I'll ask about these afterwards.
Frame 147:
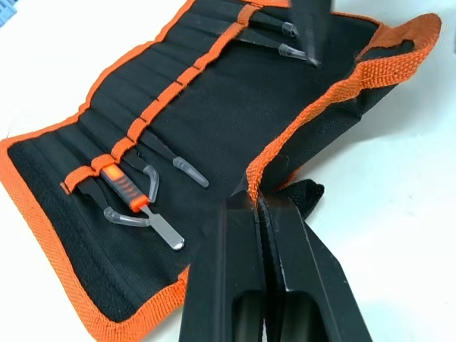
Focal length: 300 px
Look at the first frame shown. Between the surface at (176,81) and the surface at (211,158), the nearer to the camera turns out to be the surface at (211,158).
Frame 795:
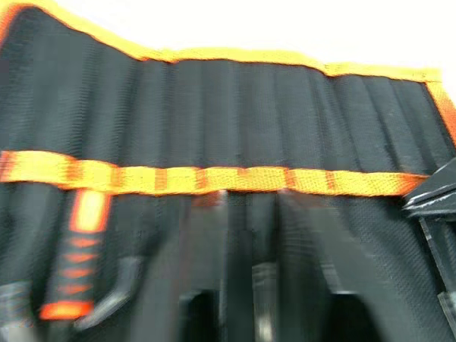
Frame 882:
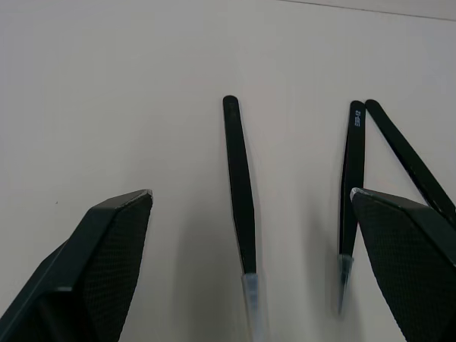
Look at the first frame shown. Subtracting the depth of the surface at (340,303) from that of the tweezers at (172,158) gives 9.8 cm.
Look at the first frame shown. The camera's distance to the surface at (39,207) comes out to 14.7 cm.
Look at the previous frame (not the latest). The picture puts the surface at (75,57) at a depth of 12.1 cm.
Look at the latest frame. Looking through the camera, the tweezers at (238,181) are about 13.6 cm away.
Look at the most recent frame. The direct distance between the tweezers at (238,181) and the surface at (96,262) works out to 8.3 cm.
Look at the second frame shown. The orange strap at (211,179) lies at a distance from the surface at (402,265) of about 7.2 cm.
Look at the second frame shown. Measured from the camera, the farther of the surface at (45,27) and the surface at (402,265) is the surface at (45,27).
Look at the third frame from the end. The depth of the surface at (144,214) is 14.4 cm.
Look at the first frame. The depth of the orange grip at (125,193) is 14.6 cm.
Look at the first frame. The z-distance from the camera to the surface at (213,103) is 17.2 cm.
